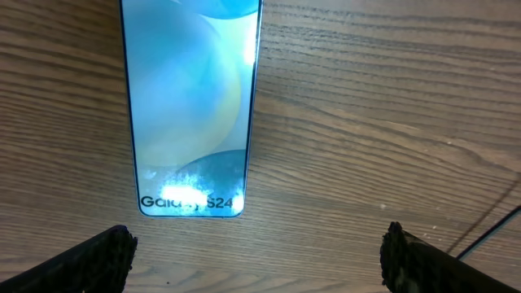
Give me the side offset to the phone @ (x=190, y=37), measured from the fingertips.
Options: left 38 millimetres | right 38 millimetres
Answer: left 38 millimetres
The phone: how far above or below the gripper axis, as the wrist camera sees it?
Options: up 62 millimetres | down 62 millimetres
Answer: up 62 millimetres
